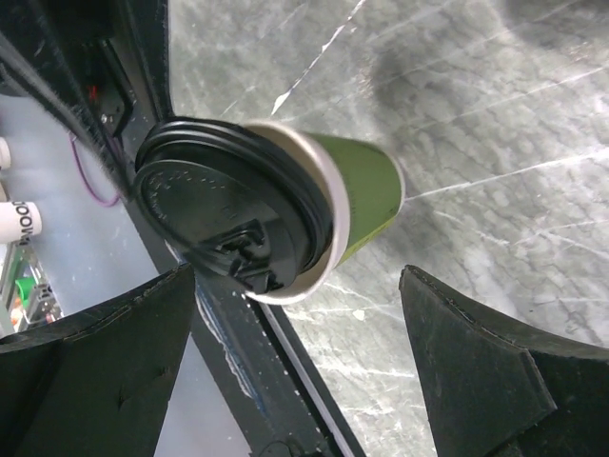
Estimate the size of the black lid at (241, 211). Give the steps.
Physical span ≈ 8.0 cm
Edges: (154, 127), (304, 271)
Span in pixels = √((304 − 154)² + (271 − 127)²) = 208 px
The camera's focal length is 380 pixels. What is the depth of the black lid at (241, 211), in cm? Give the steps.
Distance = focal length × physical span ÷ span in pixels = 380 × 8.0 ÷ 208 = 14.6 cm
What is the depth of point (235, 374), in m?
0.390
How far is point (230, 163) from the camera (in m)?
0.132
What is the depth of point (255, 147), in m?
0.130
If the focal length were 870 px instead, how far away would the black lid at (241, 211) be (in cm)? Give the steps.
Distance = focal length × physical span ÷ span in pixels = 870 × 8.0 ÷ 208 = 33.5 cm
